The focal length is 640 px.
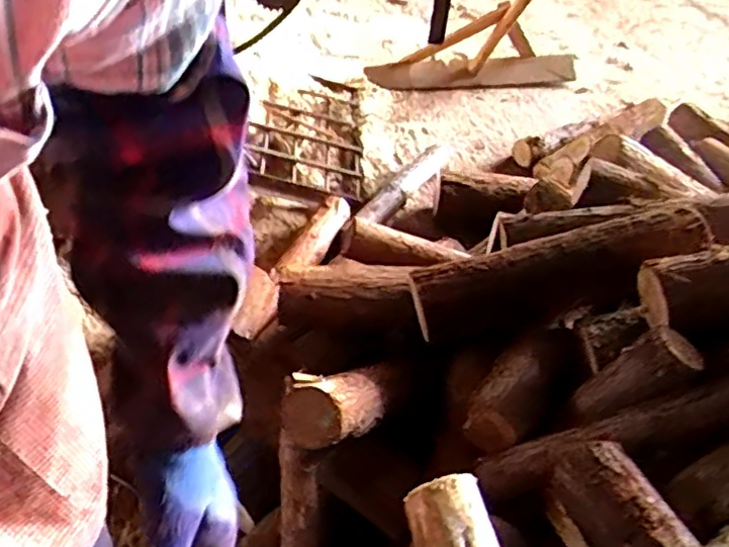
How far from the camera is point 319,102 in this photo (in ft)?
7.276

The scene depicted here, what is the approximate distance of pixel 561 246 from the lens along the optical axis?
3.600ft

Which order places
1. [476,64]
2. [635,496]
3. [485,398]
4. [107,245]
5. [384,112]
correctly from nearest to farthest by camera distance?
[107,245]
[635,496]
[485,398]
[384,112]
[476,64]

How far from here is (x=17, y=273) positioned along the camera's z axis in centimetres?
46.1

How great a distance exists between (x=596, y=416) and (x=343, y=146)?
1329 millimetres

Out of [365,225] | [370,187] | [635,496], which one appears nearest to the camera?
[635,496]

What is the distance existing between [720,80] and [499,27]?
85.0 centimetres

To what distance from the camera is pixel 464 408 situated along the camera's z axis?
3.333 ft

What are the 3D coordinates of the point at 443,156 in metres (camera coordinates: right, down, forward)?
(0.259, -0.386, 2.092)

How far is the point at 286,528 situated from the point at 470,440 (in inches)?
12.34

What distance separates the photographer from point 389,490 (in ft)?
3.260

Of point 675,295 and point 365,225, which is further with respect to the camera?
point 365,225

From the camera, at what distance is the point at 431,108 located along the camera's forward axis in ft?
7.712

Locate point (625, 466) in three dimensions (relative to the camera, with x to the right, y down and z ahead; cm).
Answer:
(31.8, 23.5, 77.7)

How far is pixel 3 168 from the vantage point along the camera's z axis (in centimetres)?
24.9

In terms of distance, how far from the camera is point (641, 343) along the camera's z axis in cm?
91.3

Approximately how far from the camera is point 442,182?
187.8 centimetres

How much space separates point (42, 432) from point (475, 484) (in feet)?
1.541

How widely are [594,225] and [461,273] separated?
0.871 feet

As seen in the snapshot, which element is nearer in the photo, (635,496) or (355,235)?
(635,496)

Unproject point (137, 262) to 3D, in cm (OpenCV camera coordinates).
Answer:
(-13.1, -0.6, 36.5)

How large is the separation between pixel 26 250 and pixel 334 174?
155.5 cm

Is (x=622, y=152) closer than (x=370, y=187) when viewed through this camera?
Yes
